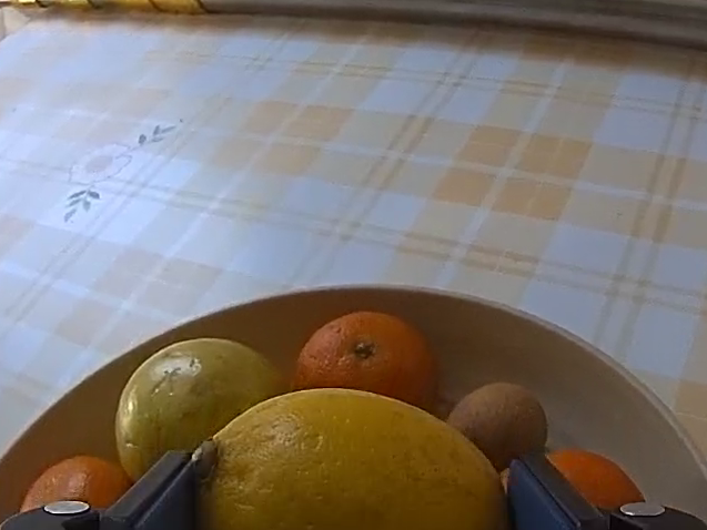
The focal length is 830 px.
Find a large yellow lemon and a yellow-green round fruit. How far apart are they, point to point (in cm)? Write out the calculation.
Large yellow lemon: pixel (347, 515), depth ≈ 11.4 cm
Yellow-green round fruit: pixel (200, 384), depth ≈ 19.4 cm
Gap in the image plane ≈ 3.7 cm
Depth gap = 19.4 - 11.4 = 8.0 cm
Total distance = √(gap in the image plane² + depth gap²) = √(3.7² + 8.0²) = 8.8 cm
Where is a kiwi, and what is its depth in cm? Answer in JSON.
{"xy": [502, 419], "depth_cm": 19.3}
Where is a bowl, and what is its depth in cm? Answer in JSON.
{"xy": [601, 409], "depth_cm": 19.7}
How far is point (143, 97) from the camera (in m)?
0.405
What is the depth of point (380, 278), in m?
0.276
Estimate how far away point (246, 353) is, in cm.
20.5
